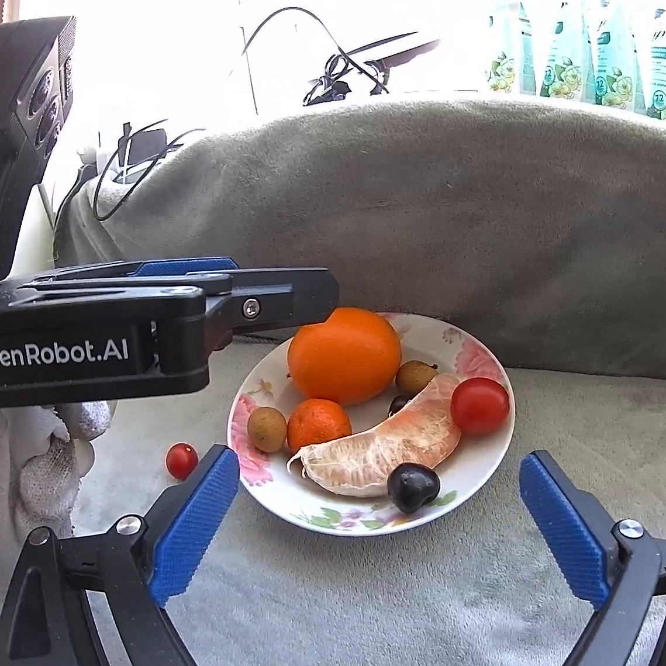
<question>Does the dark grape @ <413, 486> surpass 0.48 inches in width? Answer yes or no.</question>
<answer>Yes</answer>
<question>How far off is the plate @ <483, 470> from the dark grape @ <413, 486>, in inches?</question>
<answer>Approximately 1.6 inches</answer>
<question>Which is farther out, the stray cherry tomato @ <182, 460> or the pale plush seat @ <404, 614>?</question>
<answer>The stray cherry tomato</answer>
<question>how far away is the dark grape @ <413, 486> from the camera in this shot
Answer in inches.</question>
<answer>Approximately 6.2 inches</answer>
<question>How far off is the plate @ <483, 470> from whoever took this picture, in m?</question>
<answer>Approximately 0.171 meters</answer>
